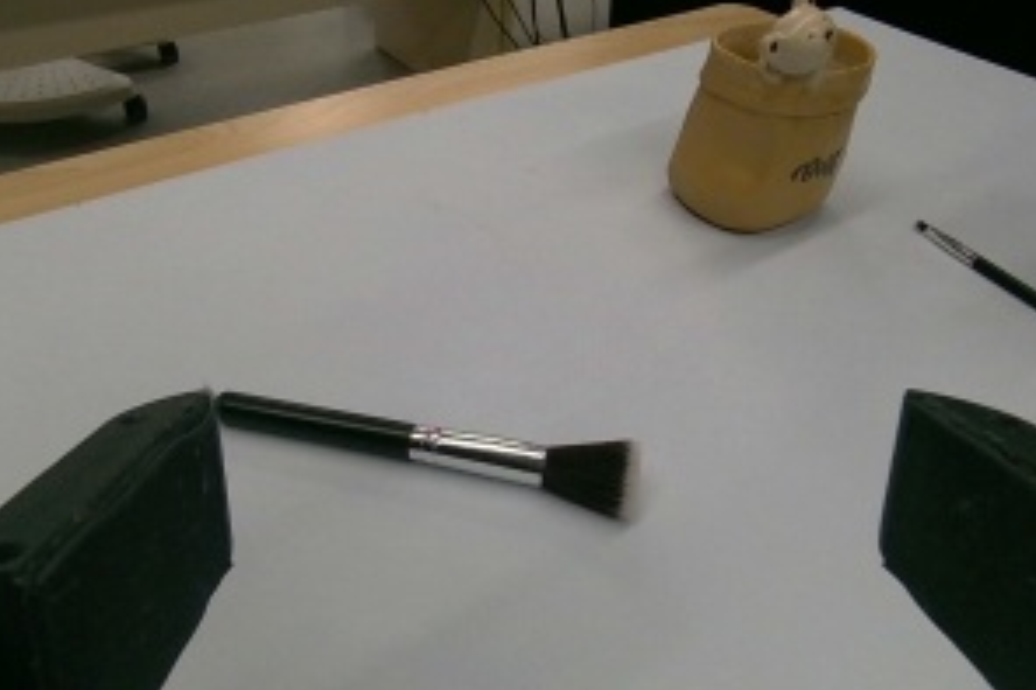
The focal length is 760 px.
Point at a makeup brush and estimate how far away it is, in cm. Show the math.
Pixel: (582, 471)
Edges: (283, 436), (627, 480)
Size in pixels = √((627 − 283)² + (480 − 436)²) = 347 px
Real size ≈ 12.0 cm
Depth = focal length × real size / size in pixels = 760 × 12.0 / 347 = 26.3 cm
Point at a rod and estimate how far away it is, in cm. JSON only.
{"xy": [946, 243], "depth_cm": 37.0}
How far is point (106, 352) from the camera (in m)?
0.300
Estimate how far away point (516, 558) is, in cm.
23.5
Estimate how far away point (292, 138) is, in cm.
47.0
